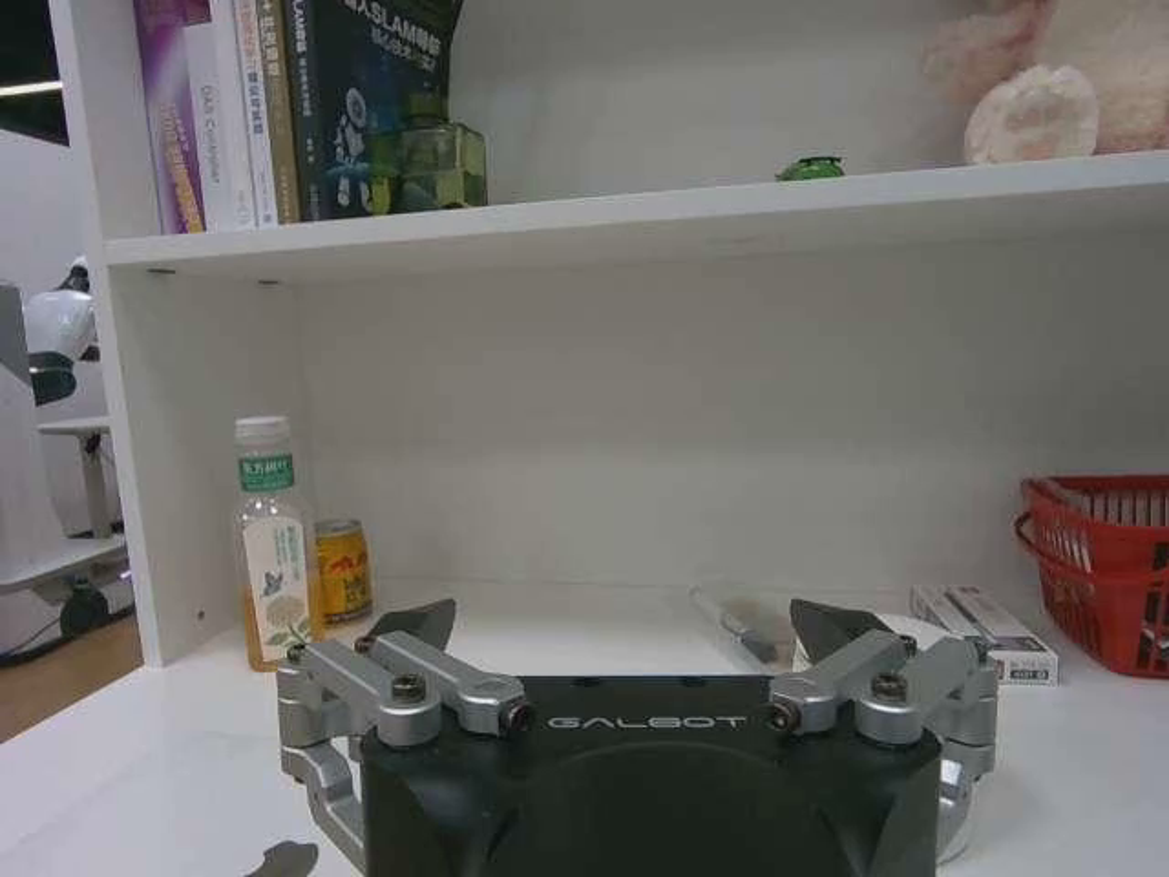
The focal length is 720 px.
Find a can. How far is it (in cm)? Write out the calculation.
Location: (344, 572)
Opposite edges: (338, 521), (347, 621)
Apparent span = √((347 - 338)² + (621 - 521)²) = 100 px
Actual span ≈ 9.3 cm
Distance from the camera = focal length × actual span / apparent span = 720 × 9.3 / 100 = 67.0 cm
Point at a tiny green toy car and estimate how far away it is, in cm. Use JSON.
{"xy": [810, 169], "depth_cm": 46.9}
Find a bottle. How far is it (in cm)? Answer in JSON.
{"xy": [273, 572], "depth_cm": 56.3}
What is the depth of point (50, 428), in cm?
312.3
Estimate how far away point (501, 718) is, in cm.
12.8
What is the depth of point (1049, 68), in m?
0.43
